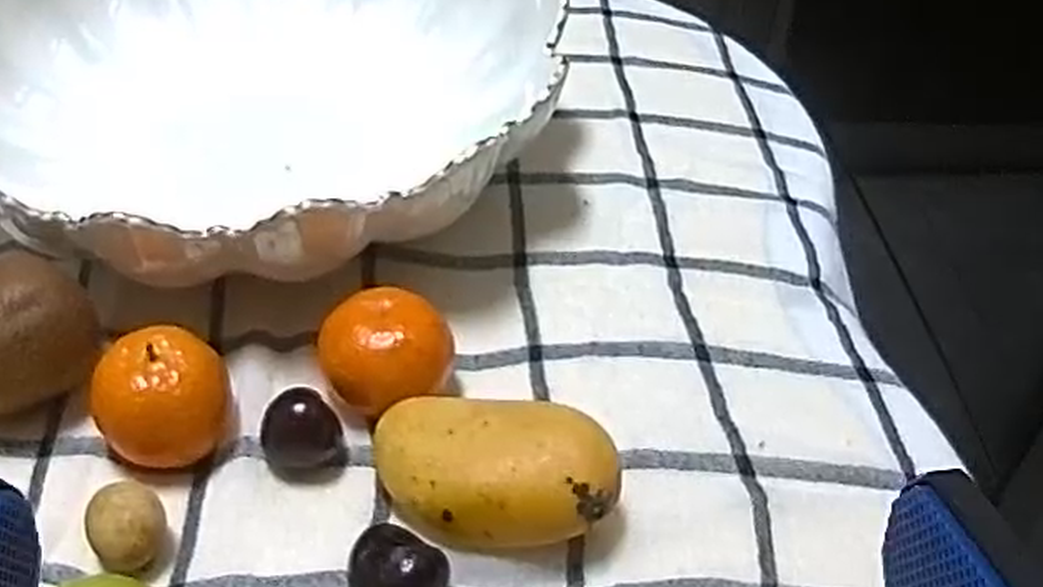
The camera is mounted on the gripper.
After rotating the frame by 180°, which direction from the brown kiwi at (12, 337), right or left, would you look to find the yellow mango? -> left
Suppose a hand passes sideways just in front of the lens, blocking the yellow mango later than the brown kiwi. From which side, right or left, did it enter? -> left
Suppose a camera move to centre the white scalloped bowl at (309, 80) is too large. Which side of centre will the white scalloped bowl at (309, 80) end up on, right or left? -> right
